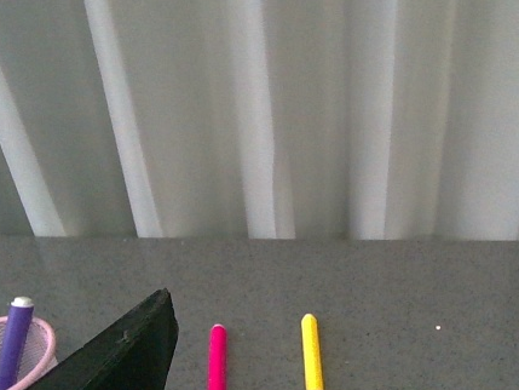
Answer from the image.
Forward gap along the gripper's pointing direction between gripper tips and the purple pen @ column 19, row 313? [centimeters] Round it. 19 centimeters
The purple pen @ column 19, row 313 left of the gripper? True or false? true
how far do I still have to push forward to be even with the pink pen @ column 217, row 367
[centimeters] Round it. 23 centimeters
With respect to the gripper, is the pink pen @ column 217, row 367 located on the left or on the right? left
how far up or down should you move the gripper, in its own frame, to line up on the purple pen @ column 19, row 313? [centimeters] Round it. down by 19 centimeters
